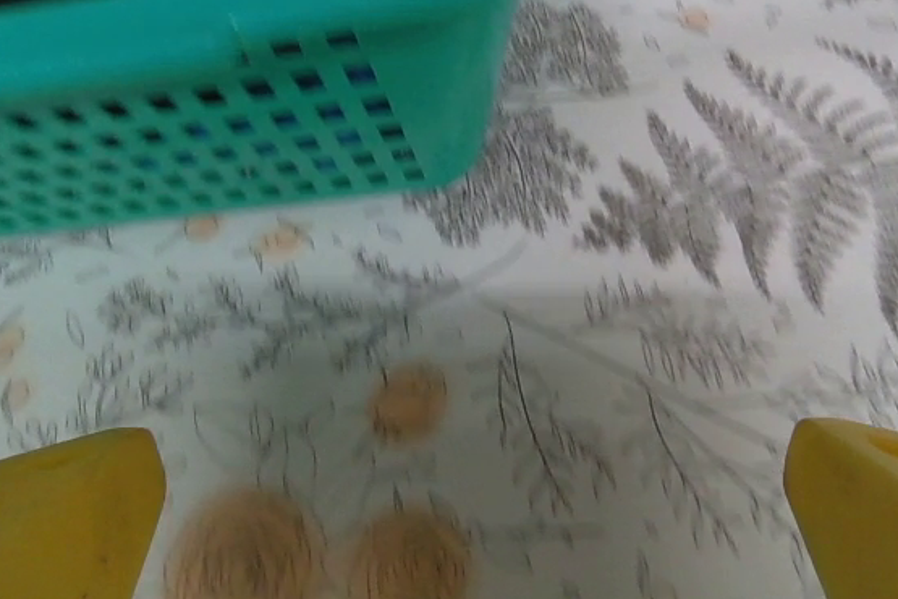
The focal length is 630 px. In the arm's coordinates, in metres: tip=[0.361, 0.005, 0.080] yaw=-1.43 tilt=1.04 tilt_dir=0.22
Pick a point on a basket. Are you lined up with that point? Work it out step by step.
Basket: at (334, 75)
Spot straight below the gripper: (507, 519)
Gap right in the picture ~ -0.025 m
Gap up in the picture ~ 0.069 m
Picture right, in the arm's axes = (cos(yaw), sin(yaw)) = (cos(-1.43), sin(-1.43)) = (0.140, -0.990)
Picture up, in the arm's axes = (-sin(yaw), cos(yaw)) = (0.990, 0.140)
Move = gap right * picture right + gap up * picture up = -0.025 * (0.140, -0.990) + 0.069 * (0.990, 0.140) = (0.065, 0.034) m
Goal = tip + move = (0.361, 0.005) + (0.065, 0.034) = (0.426, 0.039) m
Length of the move = sqrt(0.065**2 + 0.034**2) = 0.073 m
Lined up (within 0.02 m)? 0.073 >= 0.02, so no
